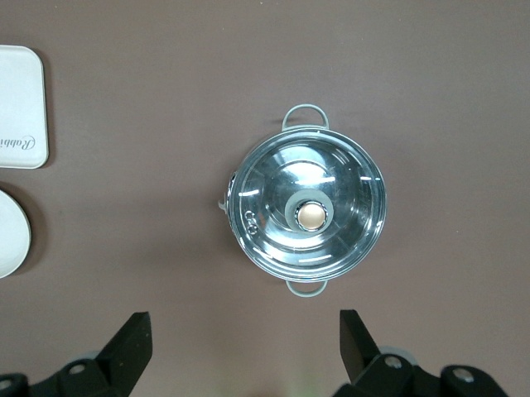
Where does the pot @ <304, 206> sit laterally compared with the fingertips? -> Right by 0.065 meters
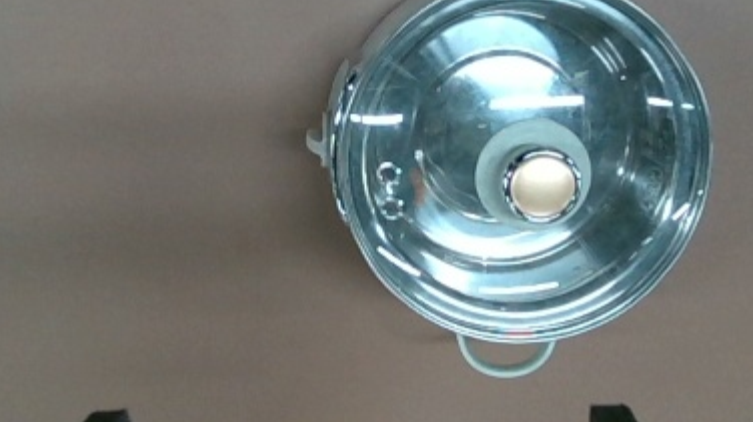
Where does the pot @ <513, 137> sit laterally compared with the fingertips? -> Right by 0.074 meters
